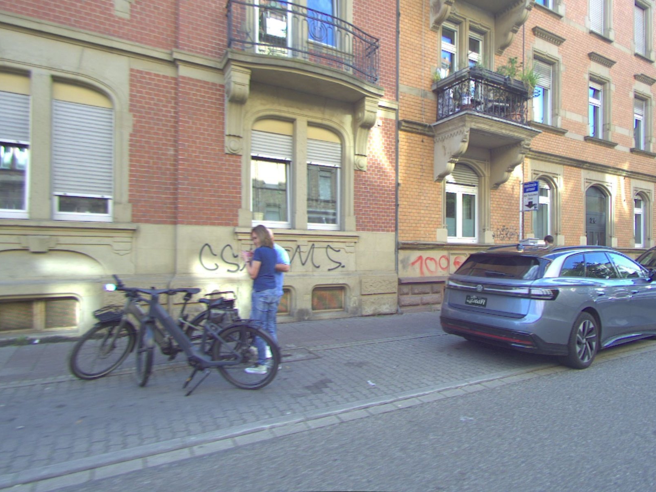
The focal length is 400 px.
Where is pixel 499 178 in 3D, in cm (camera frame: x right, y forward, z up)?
(442, 1017, 168)

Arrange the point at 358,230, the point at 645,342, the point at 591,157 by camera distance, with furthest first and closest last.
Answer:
the point at 591,157 → the point at 358,230 → the point at 645,342

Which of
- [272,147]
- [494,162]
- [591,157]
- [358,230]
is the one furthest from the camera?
[591,157]

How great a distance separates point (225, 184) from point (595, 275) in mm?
5973

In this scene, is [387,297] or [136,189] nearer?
[136,189]

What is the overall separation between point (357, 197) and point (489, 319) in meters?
4.19

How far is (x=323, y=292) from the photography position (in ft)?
27.0

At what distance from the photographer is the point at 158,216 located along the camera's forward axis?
691cm

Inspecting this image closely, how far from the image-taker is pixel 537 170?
1156cm

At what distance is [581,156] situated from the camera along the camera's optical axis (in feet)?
41.5

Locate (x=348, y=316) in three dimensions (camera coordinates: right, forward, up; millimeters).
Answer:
(424, 8142, -1377)

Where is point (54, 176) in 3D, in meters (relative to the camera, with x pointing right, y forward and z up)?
(-4.18, 6.43, 1.02)

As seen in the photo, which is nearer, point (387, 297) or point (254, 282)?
point (254, 282)

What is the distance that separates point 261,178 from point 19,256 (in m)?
8.21

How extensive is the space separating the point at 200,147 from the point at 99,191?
1.71 meters

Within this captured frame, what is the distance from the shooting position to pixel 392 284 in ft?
28.7

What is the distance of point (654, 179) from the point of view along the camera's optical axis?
14837mm

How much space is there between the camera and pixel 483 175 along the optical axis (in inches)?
407

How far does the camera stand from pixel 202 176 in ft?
23.2

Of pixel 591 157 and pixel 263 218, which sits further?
pixel 591 157

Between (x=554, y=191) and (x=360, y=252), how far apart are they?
7.35 meters

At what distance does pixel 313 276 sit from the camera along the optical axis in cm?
791

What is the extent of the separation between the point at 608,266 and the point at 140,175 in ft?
24.1
